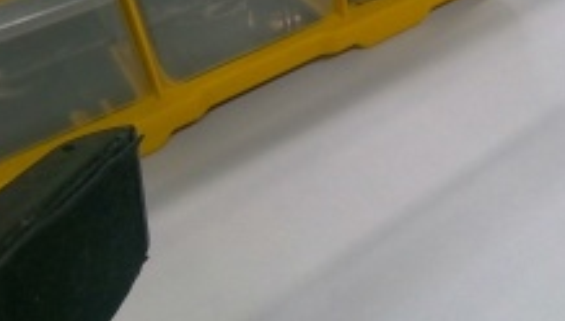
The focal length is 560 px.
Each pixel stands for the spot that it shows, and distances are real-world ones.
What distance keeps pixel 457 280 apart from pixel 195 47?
0.176 metres

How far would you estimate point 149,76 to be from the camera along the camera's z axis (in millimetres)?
294

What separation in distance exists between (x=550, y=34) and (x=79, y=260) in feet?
1.152

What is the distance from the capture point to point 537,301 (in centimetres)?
22.9

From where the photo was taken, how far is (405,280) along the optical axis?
9.59 inches

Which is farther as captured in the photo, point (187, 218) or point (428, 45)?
point (428, 45)

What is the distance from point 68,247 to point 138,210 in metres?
0.017

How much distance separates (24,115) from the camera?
27.7 centimetres

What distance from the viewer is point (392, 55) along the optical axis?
0.349m

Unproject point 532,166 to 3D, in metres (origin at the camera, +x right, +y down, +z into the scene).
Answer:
(0.128, 0.004, 0.277)

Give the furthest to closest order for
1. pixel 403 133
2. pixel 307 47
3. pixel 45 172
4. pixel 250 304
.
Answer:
pixel 307 47 > pixel 403 133 > pixel 250 304 > pixel 45 172

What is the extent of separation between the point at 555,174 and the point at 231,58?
0.184 metres

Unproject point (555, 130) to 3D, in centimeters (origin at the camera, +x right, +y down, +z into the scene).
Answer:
(14.8, -1.6, 29.1)

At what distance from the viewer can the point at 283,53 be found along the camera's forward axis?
325 millimetres

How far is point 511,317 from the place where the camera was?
22.6 cm

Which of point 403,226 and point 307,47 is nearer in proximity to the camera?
point 403,226

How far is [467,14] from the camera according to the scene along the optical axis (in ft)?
1.220

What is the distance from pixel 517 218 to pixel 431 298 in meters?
0.060

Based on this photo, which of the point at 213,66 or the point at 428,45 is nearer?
the point at 213,66

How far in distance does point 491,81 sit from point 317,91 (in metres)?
0.104

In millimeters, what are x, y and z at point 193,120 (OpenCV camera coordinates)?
(-50, -23, 326)

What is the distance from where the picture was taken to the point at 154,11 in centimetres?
27.5

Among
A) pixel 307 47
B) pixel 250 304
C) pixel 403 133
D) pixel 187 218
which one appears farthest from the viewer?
pixel 307 47
